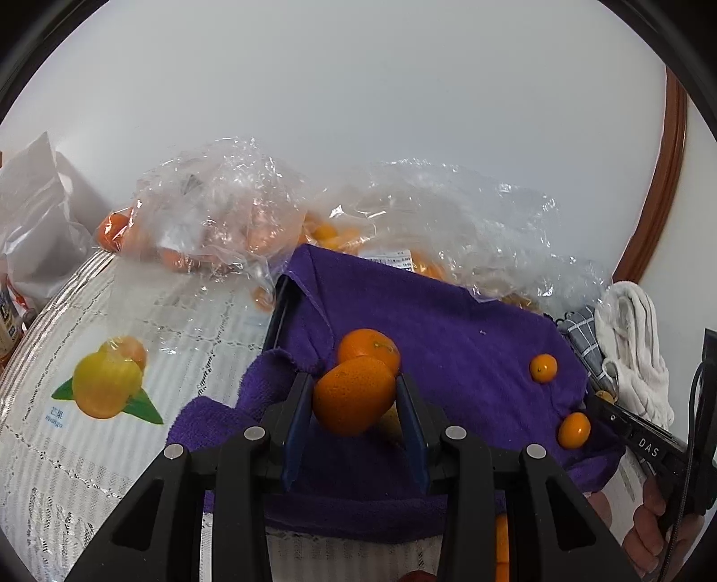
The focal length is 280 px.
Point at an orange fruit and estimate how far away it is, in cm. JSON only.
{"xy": [354, 395], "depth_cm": 10.9}
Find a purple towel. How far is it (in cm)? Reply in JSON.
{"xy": [466, 352], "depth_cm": 24.3}
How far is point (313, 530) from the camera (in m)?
0.09
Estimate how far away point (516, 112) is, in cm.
25.5
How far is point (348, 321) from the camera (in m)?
0.23
